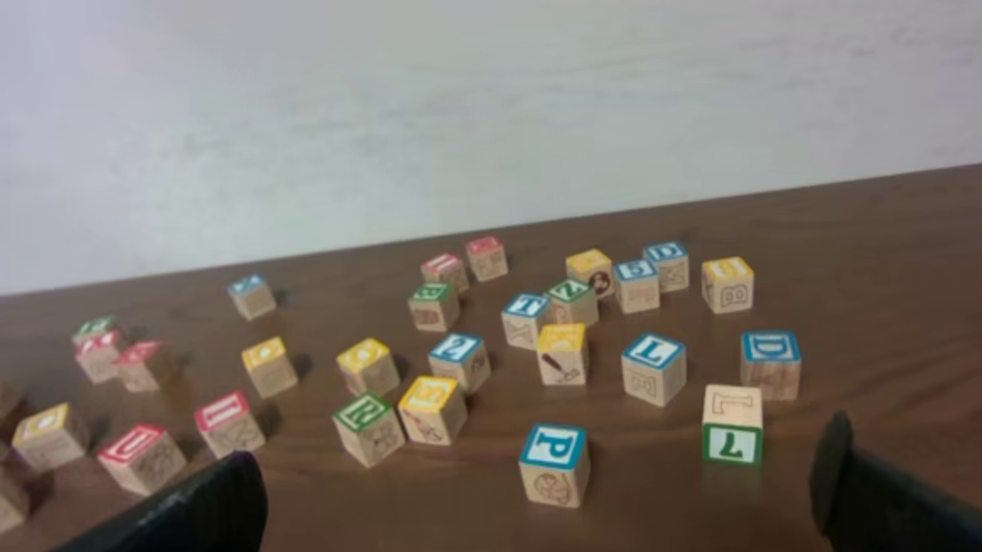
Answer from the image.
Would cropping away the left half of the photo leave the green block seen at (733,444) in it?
yes
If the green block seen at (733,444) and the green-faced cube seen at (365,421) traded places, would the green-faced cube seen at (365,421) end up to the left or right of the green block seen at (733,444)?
right
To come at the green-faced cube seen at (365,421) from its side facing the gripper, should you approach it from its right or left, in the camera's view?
right
